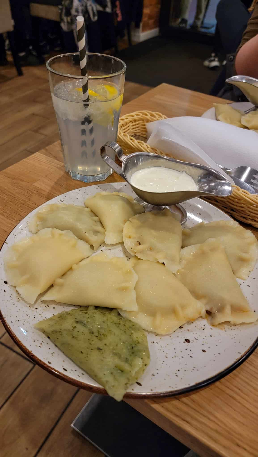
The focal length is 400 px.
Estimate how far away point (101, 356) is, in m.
0.308
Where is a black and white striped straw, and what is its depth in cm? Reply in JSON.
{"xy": [85, 91], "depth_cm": 42.4}
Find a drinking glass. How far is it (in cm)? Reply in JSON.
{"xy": [89, 115], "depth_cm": 44.6}
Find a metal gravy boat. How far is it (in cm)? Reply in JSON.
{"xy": [167, 198], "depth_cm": 40.9}
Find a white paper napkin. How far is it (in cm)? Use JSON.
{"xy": [179, 146], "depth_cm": 46.8}
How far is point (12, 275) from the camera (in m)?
0.358
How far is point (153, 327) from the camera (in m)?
0.339
